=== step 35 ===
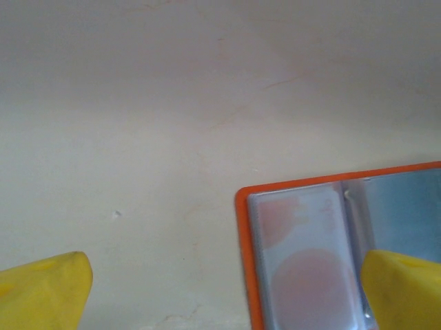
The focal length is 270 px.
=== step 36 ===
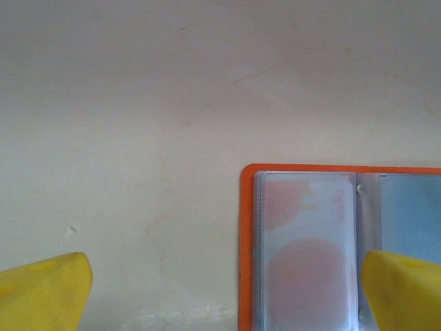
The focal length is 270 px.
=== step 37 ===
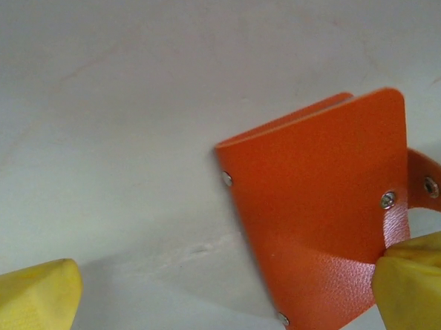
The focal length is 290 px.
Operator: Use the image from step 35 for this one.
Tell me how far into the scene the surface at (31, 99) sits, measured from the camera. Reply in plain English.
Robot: Looks like 15.8 centimeters.
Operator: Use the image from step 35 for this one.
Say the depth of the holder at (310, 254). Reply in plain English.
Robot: 17.2 centimeters.
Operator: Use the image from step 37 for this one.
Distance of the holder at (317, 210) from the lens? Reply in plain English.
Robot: It's 12.2 centimeters away.
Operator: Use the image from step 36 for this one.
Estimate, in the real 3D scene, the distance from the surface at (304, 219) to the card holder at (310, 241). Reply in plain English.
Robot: It's about 1.4 centimeters.
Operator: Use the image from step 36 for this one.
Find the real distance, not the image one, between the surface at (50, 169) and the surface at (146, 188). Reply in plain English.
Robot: It comes to 5.1 centimeters.
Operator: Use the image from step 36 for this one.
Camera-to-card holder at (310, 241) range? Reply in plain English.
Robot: 16.2 centimeters from the camera.
